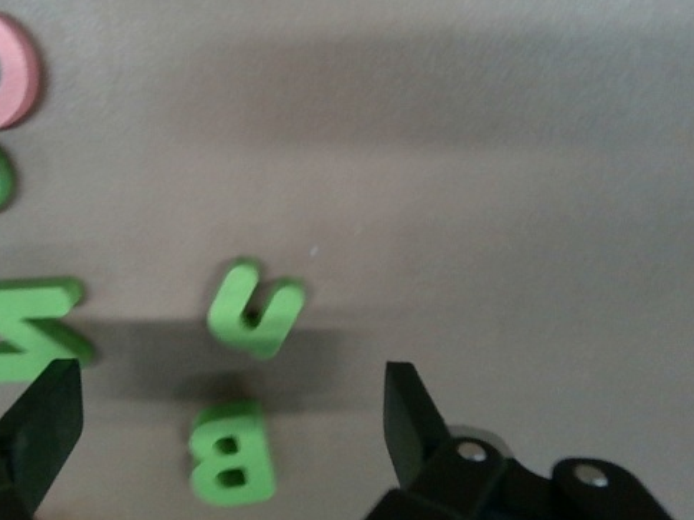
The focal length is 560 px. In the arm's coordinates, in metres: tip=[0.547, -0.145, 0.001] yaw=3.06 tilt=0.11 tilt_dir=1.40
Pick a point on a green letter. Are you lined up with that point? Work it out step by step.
Green letter: pixel (228, 446)
Spot straight below the gripper: (234, 377)
Offset right in the image ≈ -0.002 m
Offset up in the image ≈ -0.020 m
Image right, in the arm's axes = (cos(yaw), sin(yaw)) = (cos(3.06), sin(3.06)) = (-0.997, 0.082)
Image up, in the arm's axes = (-sin(yaw), cos(yaw)) = (-0.082, -0.997)
Move = offset right × image right + offset up × image up = -0.002 × (-0.997, 0.082) + (-0.020) × (-0.082, -0.997) = (0.004, 0.020) m
Goal = tip + move = (0.547, -0.145) + (0.004, 0.020) = (0.551, -0.125) m
Length of the move = √(0.004² + 0.020²) = 0.02040 m
Lined up (within 0.02 m)? 0.02040 ≥ 0.02, so no
